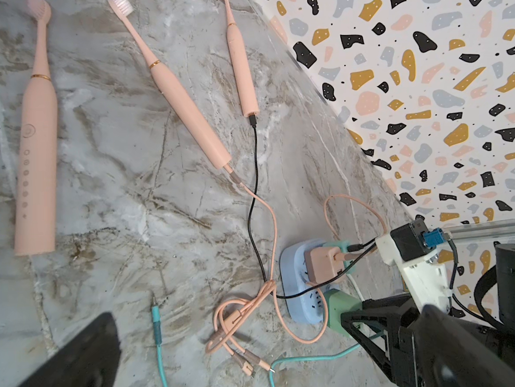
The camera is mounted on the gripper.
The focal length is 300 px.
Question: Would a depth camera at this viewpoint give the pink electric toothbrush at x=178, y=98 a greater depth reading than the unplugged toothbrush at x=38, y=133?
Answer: yes

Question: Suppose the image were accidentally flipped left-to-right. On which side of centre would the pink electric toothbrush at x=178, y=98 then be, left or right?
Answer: right

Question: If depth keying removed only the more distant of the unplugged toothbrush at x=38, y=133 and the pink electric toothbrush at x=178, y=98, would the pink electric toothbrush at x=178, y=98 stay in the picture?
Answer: no

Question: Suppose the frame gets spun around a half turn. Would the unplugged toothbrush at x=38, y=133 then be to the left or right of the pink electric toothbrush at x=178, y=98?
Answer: right

